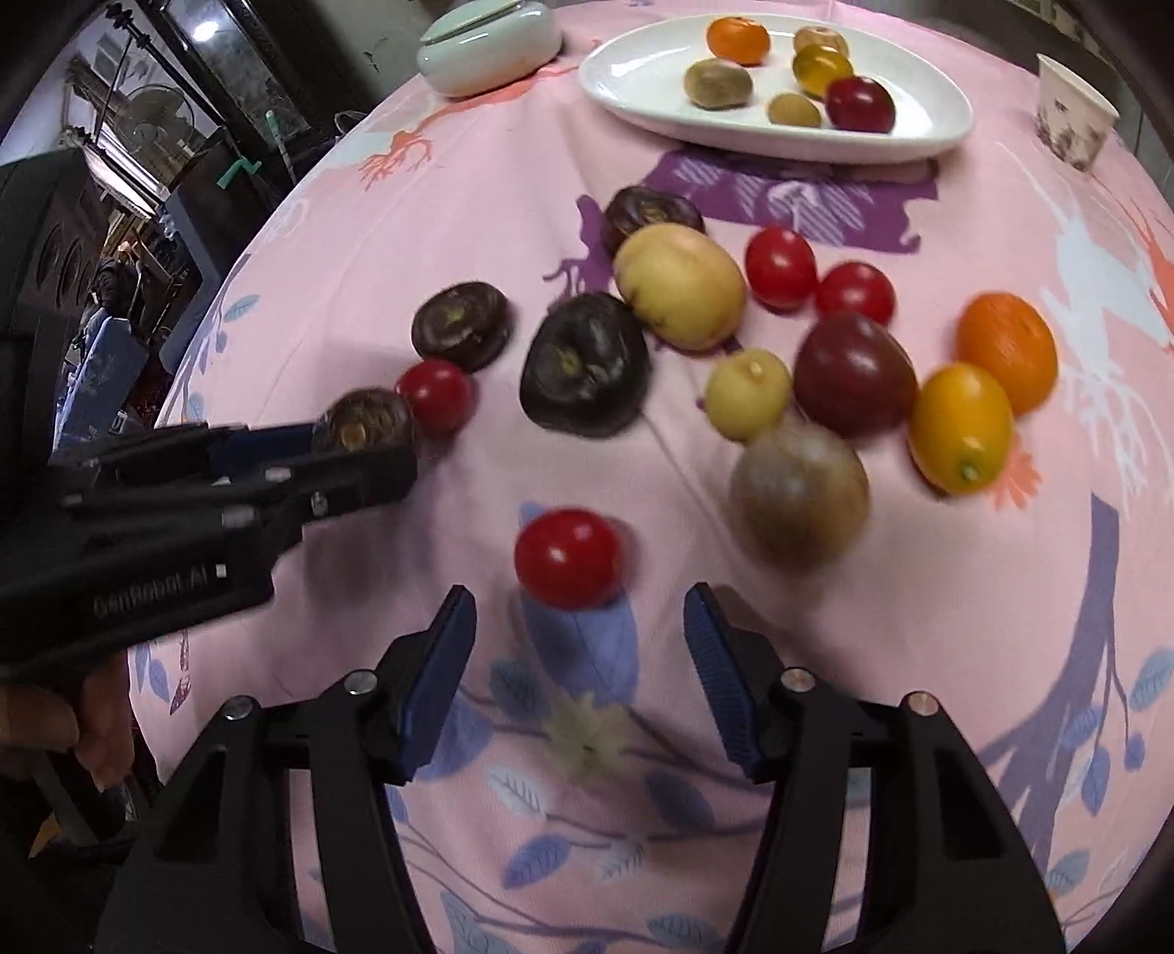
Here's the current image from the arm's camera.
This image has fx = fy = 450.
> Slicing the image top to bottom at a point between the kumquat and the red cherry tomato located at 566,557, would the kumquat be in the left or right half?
Right
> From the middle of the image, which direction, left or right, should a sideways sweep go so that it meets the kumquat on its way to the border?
Right
